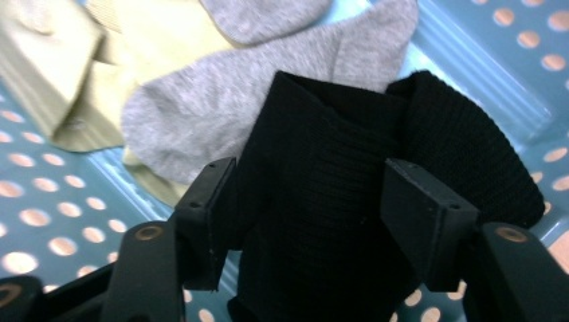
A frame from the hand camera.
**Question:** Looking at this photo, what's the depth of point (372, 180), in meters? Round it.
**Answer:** Roughly 0.09m.

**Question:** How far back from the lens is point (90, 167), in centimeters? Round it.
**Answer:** The camera is 15cm from point (90, 167).

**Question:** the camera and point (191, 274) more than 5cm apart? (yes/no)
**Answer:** Yes

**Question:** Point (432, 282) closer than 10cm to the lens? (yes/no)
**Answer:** Yes

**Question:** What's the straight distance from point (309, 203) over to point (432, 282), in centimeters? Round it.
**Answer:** Close to 5cm.

